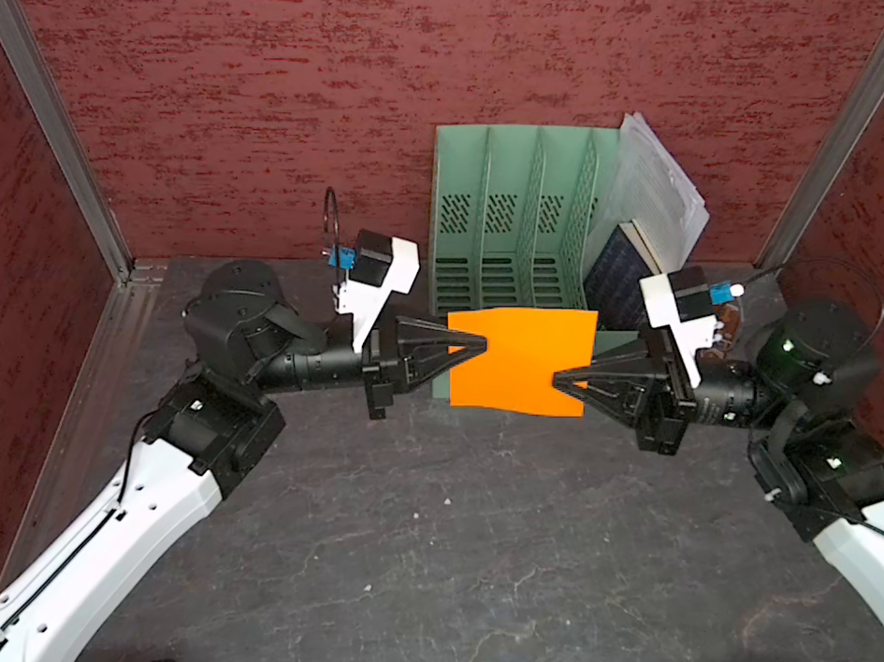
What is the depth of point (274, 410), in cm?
52.6
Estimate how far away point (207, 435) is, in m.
0.50
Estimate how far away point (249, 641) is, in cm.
82.7
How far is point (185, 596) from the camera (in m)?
0.86
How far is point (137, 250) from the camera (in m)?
1.25
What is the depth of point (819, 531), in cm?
49.9
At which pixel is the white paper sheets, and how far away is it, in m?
(644, 186), 1.008 m
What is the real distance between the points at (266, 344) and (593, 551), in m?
0.60
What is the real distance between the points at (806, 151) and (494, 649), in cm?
89.8
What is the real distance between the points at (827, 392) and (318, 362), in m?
0.38
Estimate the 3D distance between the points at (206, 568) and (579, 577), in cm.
48.6
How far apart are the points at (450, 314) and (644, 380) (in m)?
0.16
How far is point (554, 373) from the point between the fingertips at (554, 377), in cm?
0.3
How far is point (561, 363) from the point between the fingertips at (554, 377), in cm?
1.5
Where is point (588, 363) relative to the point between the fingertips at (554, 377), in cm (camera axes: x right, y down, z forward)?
2.6, -1.3, -1.2
